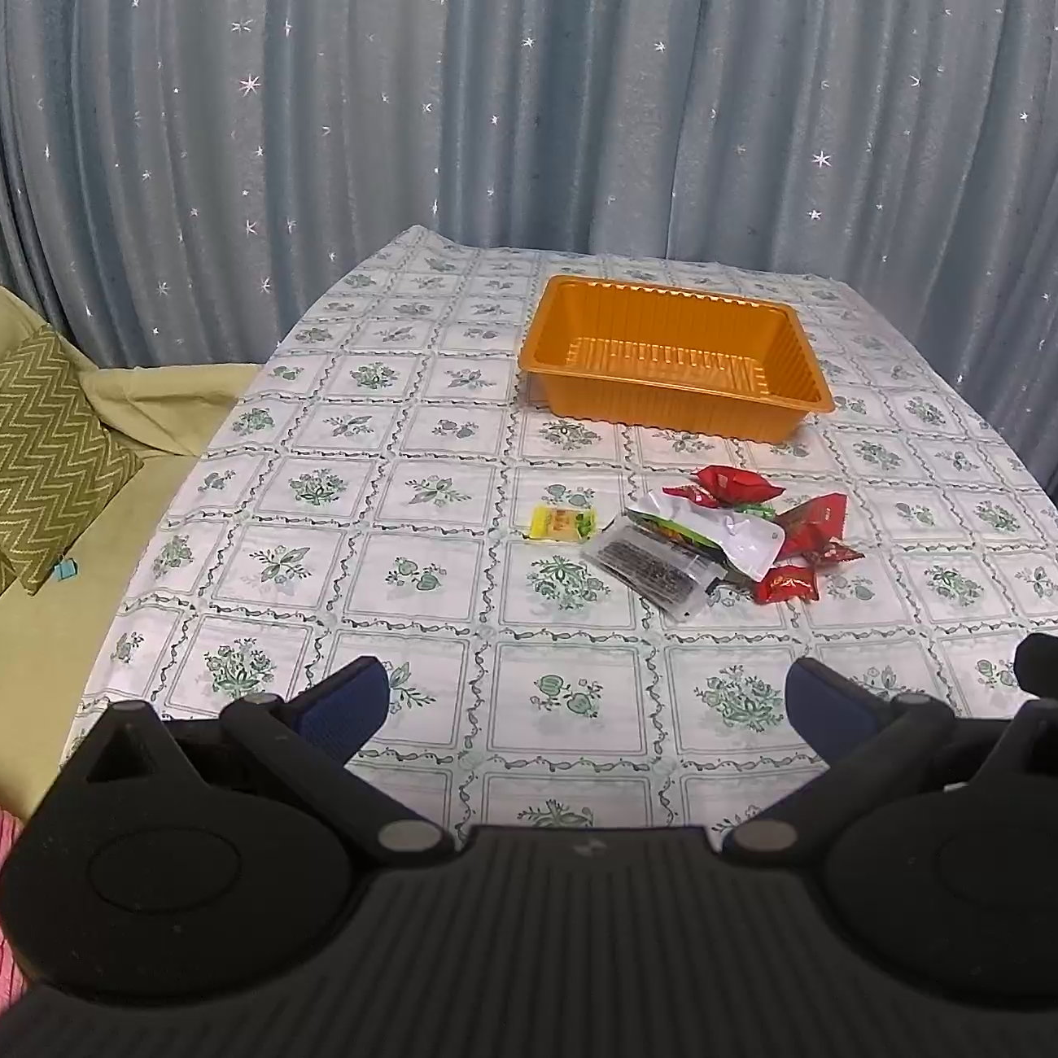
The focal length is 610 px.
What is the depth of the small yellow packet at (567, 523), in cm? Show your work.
True size ≈ 4.6 cm
Opposite edges: (530, 522), (595, 525)
Apparent size = √((595 − 530)² + (525 − 522)²) = 65 px
Depth = focal length × true size / apparent size = 610 × 4.6 / 65 = 43.2 cm
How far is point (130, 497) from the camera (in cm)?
88.7
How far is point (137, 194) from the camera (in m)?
0.79
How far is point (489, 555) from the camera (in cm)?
41.1
